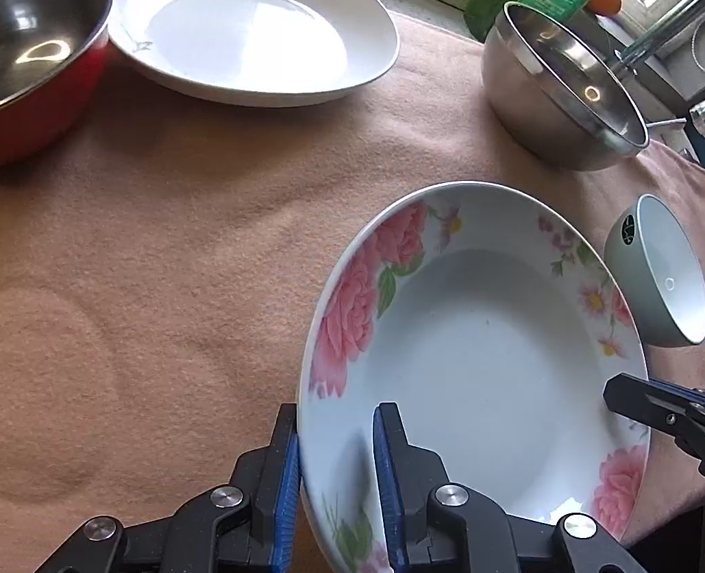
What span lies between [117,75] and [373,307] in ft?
0.61

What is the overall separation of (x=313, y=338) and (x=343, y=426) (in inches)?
1.13

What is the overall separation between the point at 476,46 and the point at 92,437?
15.79 inches

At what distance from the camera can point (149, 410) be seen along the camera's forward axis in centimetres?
14.0

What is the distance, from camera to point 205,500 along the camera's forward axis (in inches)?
2.90

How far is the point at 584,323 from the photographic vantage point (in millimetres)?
182

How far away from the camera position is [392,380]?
5.71 inches

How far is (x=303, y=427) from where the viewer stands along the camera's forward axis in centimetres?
10.3

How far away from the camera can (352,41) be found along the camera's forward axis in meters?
0.25

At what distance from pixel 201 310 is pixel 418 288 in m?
0.09

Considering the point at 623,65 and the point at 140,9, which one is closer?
the point at 140,9

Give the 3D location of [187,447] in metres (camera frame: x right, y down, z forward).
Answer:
(-0.062, 0.060, 0.141)

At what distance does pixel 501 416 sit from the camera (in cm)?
16.4

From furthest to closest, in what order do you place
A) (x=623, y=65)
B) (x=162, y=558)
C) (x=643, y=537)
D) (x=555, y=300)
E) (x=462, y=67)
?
1. (x=623, y=65)
2. (x=462, y=67)
3. (x=643, y=537)
4. (x=555, y=300)
5. (x=162, y=558)

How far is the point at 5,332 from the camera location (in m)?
0.12

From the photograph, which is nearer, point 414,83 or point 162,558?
point 162,558

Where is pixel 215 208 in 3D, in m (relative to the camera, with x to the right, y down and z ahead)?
(-0.061, -0.035, 0.178)

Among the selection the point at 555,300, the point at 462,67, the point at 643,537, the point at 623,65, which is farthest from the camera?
the point at 623,65

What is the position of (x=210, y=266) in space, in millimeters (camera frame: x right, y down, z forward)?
(-59, -8, 169)

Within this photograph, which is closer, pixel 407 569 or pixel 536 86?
pixel 407 569

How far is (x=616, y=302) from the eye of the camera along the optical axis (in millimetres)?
179

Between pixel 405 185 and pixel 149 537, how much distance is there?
0.664ft

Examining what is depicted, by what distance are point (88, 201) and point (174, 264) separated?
2.02 inches
